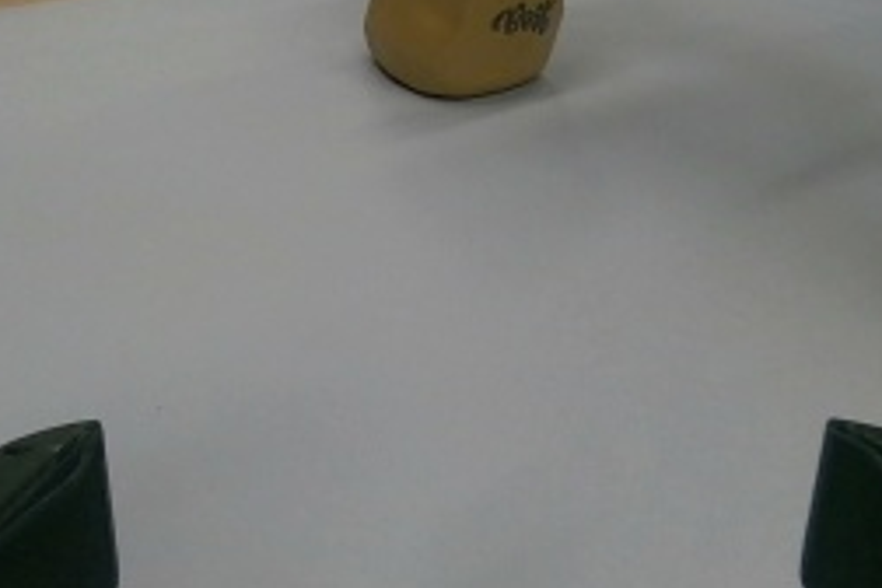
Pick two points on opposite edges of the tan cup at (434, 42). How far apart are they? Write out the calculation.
True size ≈ 7.7 cm
Opposite edges: (369, 42), (551, 42)
Size in the image = 551 − 369 = 182 px
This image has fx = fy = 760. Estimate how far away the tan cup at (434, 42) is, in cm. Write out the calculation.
Depth = focal length × true size ÷ size in the image = 760 × 7.7 ÷ 182 = 32.2 cm
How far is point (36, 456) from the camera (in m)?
0.081
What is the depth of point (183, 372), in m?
0.193
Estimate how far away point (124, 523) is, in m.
0.160
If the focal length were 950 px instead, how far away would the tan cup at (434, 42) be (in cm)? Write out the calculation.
Depth = focal length × true size ÷ size in the image = 950 × 7.7 ÷ 182 = 40.2 cm
